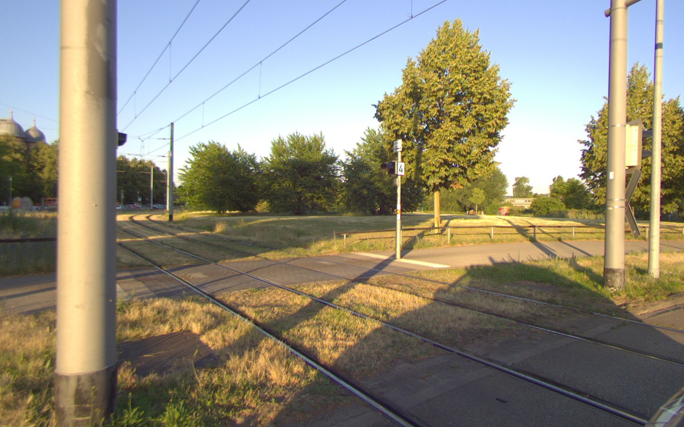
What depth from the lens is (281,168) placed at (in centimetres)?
4475

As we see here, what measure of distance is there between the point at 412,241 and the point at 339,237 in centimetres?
338

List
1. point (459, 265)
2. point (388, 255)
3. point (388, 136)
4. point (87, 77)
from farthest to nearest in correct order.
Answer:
point (388, 136), point (388, 255), point (459, 265), point (87, 77)

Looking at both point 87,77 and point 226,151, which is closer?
point 87,77

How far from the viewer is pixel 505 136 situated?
19515 millimetres

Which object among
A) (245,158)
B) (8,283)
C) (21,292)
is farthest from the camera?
(245,158)

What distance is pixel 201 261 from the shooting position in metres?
11.4

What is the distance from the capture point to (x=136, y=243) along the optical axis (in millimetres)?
16603

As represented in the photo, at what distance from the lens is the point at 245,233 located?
21812 millimetres

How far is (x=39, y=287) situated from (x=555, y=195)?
85.8 meters

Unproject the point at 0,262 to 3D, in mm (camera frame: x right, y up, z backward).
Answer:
(-7028, -980, -8419)

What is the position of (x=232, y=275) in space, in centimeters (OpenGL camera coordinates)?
(-250, -137, -920)

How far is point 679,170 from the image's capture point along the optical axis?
1939 centimetres

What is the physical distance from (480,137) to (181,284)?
13.9m

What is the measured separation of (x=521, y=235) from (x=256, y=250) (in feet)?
41.5

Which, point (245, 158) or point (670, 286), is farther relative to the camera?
point (245, 158)

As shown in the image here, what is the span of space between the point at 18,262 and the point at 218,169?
37.7m

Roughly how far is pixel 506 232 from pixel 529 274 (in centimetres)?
1262

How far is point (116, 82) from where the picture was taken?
2586 mm

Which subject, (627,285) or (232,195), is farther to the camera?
(232,195)

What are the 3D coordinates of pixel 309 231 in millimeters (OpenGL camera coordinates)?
(-1646, -889, -20656)

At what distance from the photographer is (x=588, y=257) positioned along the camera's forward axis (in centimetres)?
1163

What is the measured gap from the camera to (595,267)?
957 cm
